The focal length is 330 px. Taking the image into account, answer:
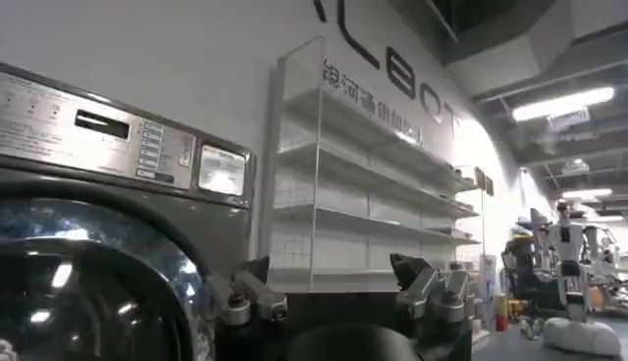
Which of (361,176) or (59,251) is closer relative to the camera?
(59,251)

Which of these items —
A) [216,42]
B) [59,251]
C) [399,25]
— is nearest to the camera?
[59,251]

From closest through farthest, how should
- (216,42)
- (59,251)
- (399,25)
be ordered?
(59,251) → (216,42) → (399,25)

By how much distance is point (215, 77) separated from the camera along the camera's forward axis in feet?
5.621

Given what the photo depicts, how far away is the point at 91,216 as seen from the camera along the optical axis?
0.466 m

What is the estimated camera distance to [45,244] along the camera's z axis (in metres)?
0.428

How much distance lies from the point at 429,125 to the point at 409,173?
0.941 m

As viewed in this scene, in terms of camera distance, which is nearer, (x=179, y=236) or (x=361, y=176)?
(x=179, y=236)

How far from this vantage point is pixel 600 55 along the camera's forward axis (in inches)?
163.07

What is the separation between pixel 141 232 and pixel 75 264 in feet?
0.307

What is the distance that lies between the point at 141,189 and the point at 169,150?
0.080 metres

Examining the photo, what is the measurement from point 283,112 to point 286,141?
18.2cm

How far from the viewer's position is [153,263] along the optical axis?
51.3 cm

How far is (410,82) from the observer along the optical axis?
362.6cm

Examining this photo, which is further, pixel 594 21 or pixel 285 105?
pixel 594 21

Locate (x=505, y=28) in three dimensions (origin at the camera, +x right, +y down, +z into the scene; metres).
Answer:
(2.354, -1.977, 4.028)

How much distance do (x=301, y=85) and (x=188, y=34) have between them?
626 millimetres

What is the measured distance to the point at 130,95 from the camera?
4.554 feet

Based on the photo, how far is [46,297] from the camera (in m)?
0.439

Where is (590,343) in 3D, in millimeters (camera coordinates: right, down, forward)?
(2969, 1707, 3510)

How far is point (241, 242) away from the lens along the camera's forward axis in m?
0.654

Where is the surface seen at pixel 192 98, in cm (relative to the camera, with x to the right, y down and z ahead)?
(-62.0, -43.7, 160.4)

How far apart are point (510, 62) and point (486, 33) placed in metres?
0.517
